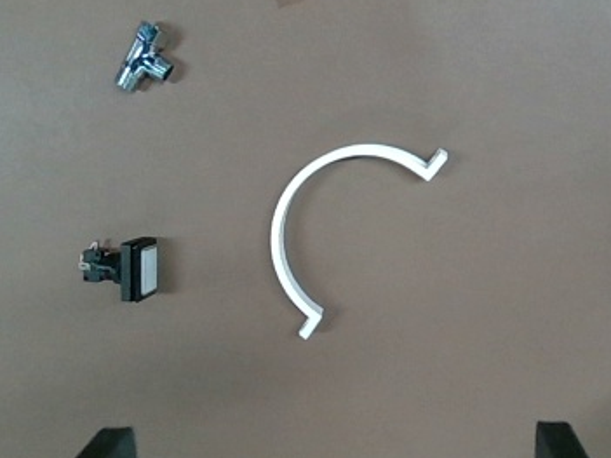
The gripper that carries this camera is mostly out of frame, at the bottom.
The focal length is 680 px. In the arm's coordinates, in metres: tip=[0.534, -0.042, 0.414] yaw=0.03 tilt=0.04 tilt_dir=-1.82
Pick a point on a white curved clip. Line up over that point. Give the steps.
White curved clip: at (362, 150)
Spot straight below the gripper: (375, 193)
Offset right in the picture ≈ -0.010 m
Offset up in the picture ≈ 0.037 m
Picture right, in the arm's axes = (cos(yaw), sin(yaw)) = (cos(0.03), sin(0.03)) = (1.000, 0.030)
Picture up, in the arm's axes = (-sin(yaw), cos(yaw)) = (-0.030, 1.000)
Move = offset right · picture right + offset up · picture up = -0.010 · (1.000, 0.030) + 0.037 · (-0.030, 1.000) = (-0.011, 0.037) m
Target = tip + move = (0.534, -0.042) + (-0.011, 0.037) = (0.523, -0.005) m
Length of the move = √((-0.011)² + 0.037²) = 0.039 m
Lined up to begin with (within 0.02 m)? 0.039 ≥ 0.02, so no
